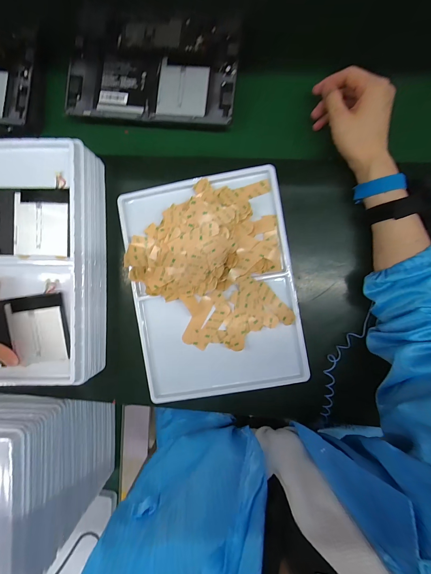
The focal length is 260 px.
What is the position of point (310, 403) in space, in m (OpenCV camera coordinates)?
(0.143, 0.176, 0.402)

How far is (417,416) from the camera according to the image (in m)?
0.265

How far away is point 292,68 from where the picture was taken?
38.0cm

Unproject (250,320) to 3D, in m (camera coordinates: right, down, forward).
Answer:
(0.053, 0.051, 0.401)

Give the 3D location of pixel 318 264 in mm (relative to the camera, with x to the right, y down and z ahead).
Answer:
(155, -35, 398)

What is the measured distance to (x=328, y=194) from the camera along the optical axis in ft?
1.293

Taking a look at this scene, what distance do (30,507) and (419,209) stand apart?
67.7 cm

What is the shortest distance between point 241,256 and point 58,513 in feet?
1.718

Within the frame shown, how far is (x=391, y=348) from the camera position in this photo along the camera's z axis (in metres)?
0.325

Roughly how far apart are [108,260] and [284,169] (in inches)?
12.27

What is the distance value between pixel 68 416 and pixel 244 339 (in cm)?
34.9

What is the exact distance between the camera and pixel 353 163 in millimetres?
351

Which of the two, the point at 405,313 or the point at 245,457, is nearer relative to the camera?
the point at 245,457

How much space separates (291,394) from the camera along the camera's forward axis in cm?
41.9

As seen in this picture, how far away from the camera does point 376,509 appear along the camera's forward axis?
210 mm

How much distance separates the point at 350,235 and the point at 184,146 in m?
0.295

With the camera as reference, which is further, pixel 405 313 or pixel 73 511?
pixel 73 511

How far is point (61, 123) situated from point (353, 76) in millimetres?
424

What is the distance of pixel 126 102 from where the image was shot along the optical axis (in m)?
0.402

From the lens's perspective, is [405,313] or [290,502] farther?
[405,313]

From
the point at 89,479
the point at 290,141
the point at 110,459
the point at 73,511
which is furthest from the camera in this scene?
the point at 110,459

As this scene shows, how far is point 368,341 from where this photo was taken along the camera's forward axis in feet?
1.213

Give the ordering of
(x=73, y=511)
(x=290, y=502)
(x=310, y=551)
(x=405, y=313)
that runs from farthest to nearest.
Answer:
(x=73, y=511) > (x=405, y=313) > (x=290, y=502) > (x=310, y=551)
